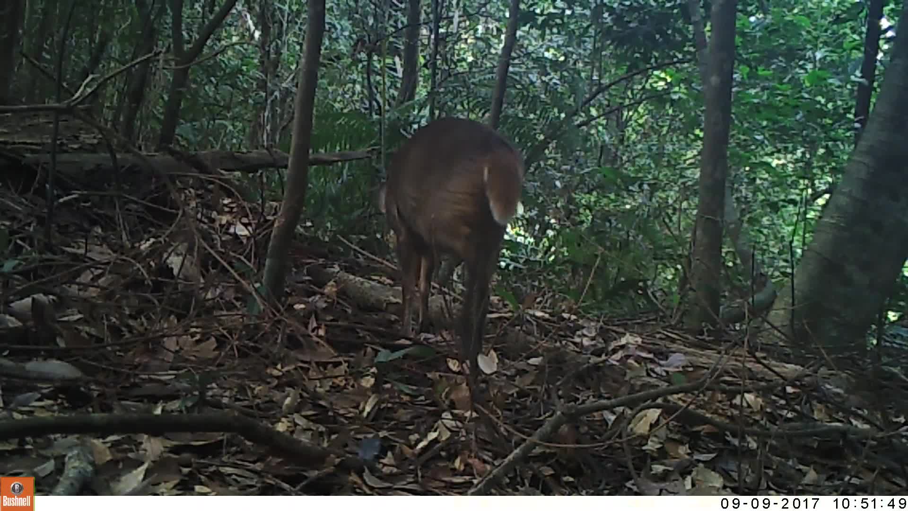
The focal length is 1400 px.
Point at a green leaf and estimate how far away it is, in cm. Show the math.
Position in the image: (403, 353)
Endpoints: (375, 357), (434, 349)
Span in the image = sqrt((434 - 375)^2 + (357 - 349)^2) = 60 px
Physical span: about 12.1 cm
Distance from the camera = focal length * physical span / span in the image = 1400 * 12.1 / 60 = 282.3 cm
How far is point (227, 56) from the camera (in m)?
3.31
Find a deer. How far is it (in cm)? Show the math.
Position in the image: (451, 215)
Endpoints: (454, 117), (470, 387)
Span in the image = sqrt((470 - 454)^2 + (387 - 117)^2) = 270 px
Physical span: about 57.8 cm
Distance from the camera = focal length * physical span / span in the image = 1400 * 57.8 / 270 = 299.7 cm
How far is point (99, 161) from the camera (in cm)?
329.6
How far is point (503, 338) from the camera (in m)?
2.90
